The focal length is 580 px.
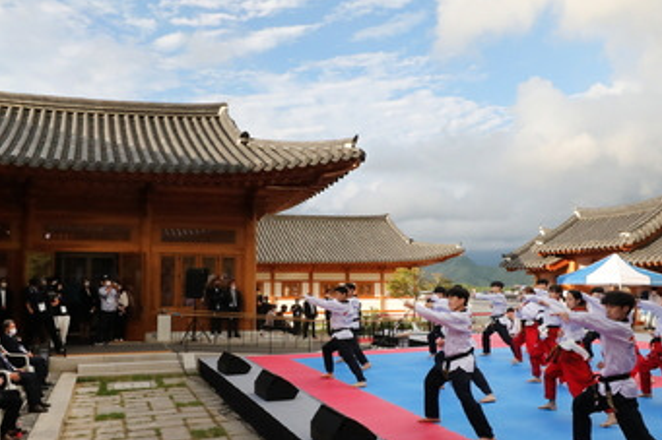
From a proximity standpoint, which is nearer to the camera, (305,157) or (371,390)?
(371,390)

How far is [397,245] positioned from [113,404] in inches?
986

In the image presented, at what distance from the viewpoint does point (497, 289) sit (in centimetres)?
1128

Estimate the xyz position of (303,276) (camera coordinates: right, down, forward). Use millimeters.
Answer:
(-1368, 2965, 29757)

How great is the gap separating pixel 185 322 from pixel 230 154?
429 cm

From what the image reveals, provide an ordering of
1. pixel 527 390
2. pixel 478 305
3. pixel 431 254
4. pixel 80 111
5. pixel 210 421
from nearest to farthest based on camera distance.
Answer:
pixel 210 421 < pixel 527 390 < pixel 80 111 < pixel 431 254 < pixel 478 305

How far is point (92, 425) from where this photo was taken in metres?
7.06

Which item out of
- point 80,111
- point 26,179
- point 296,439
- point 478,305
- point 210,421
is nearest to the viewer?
point 296,439

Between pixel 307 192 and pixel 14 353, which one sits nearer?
pixel 14 353

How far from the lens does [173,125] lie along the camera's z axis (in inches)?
684

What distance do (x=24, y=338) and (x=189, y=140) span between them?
21.0ft

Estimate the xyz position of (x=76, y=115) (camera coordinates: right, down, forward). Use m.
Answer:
(-7.20, -2.93, 16.87)

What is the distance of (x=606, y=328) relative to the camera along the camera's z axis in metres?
4.67

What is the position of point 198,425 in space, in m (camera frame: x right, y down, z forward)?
(-1.62, 2.55, 7.03)

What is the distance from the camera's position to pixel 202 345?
40.8ft

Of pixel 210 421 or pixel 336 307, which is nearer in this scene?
pixel 210 421

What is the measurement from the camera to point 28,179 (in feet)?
41.5

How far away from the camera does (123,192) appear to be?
1331 centimetres

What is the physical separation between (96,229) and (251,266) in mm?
3570

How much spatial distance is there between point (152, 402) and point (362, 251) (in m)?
23.1

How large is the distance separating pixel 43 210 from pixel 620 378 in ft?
39.9

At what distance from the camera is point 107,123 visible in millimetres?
16877

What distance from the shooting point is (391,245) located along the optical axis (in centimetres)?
3224
